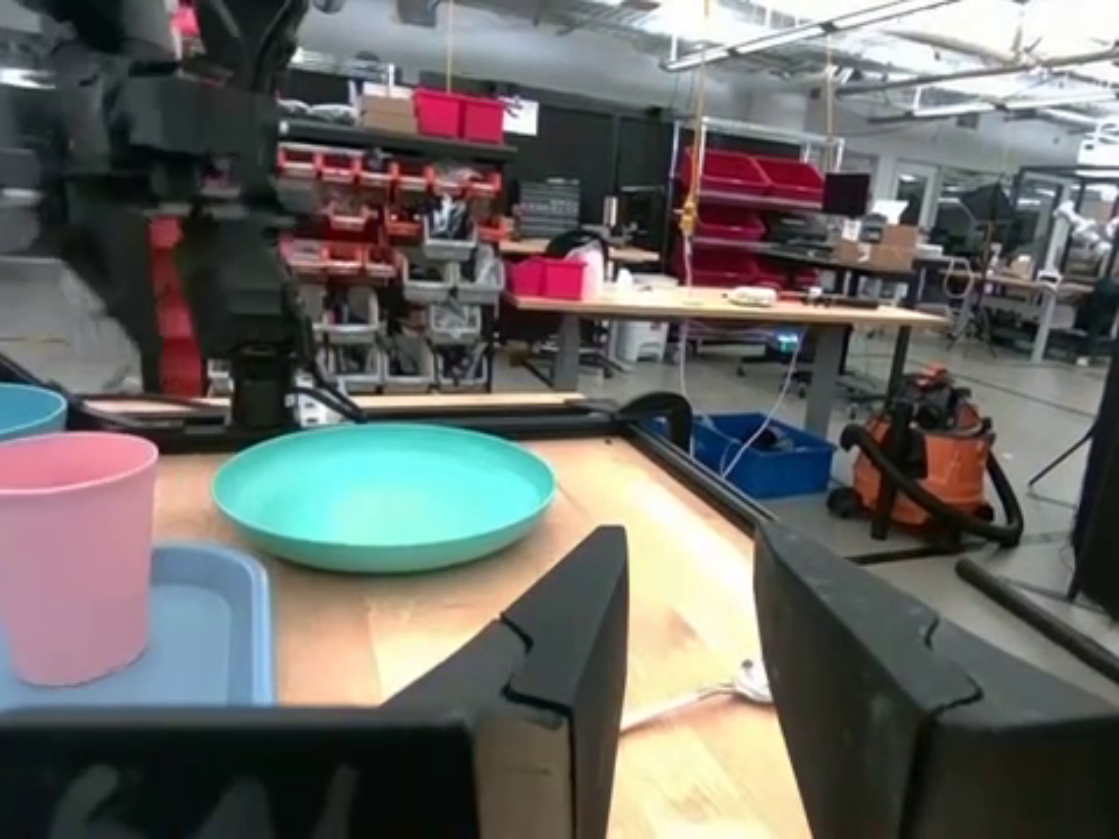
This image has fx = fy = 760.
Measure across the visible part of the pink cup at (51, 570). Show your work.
Real span: about 12.6 cm
Edges: (51, 434), (51, 684)
Span in pixels = 684 - 434 = 250 px
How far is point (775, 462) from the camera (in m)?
2.668
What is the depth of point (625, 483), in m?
0.690
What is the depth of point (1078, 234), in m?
4.892
